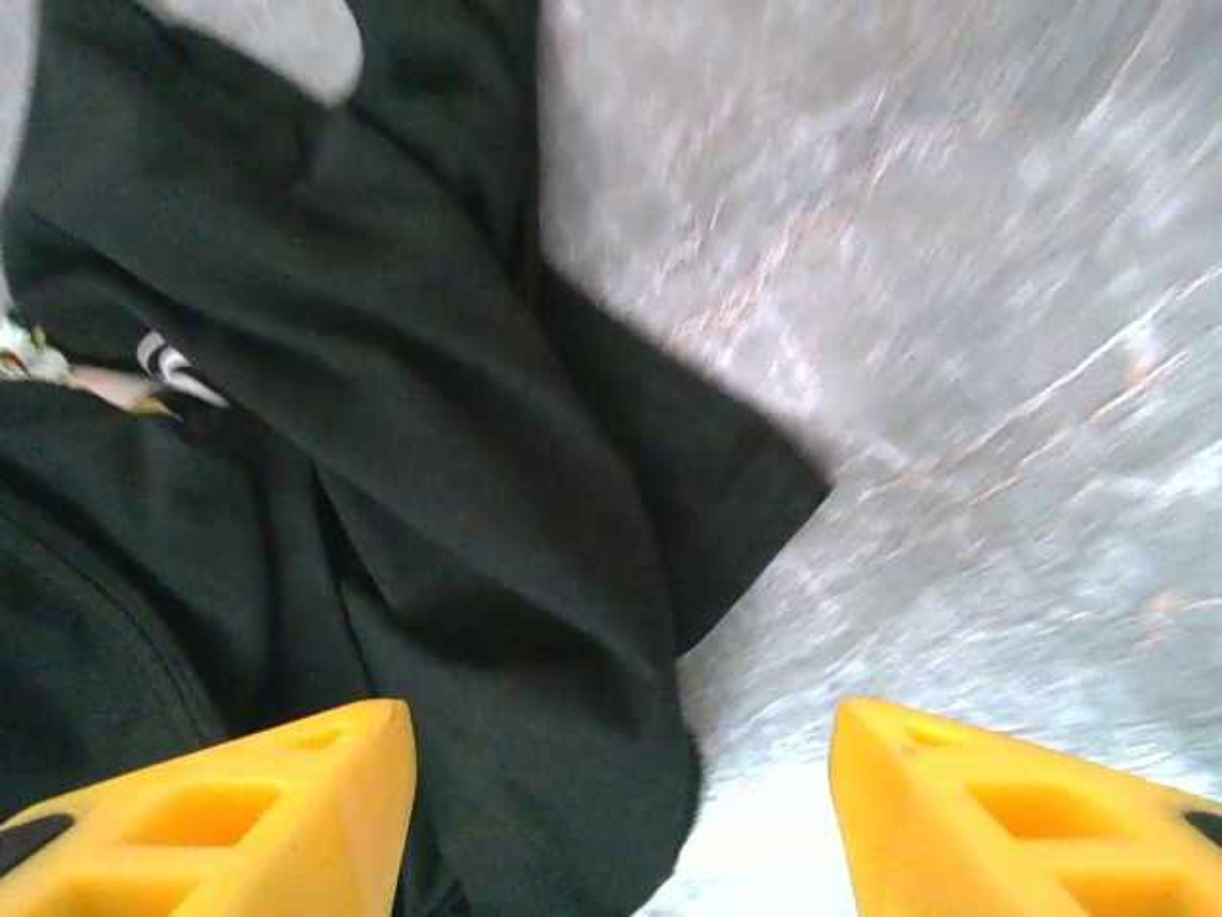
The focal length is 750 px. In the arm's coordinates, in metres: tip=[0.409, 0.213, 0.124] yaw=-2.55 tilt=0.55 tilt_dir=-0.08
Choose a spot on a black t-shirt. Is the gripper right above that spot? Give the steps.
Black t-shirt: pixel (382, 440)
Spot straight below the gripper: (798, 548)
Error right in the picture ≈ -0.082 m
Error up in the picture ≈ 0.029 m
Picture right, in the arm's axes = (cos(yaw), sin(yaw)) = (cos(-2.55), sin(-2.55)) = (-0.830, -0.558)
Picture up, in the arm's axes = (-sin(yaw), cos(yaw)) = (0.558, -0.830)
Move = error right · picture right + error up · picture up = -0.082 · (-0.830, -0.558) + 0.029 · (0.558, -0.830) = (0.084, 0.022) m
Target = tip + move = (0.409, 0.213) + (0.084, 0.022) = (0.493, 0.235) m
Distance to move = √(0.084² + 0.022²) = 0.087 m
Lined up (within 0.02 m)? 0.087 ≥ 0.02, so no
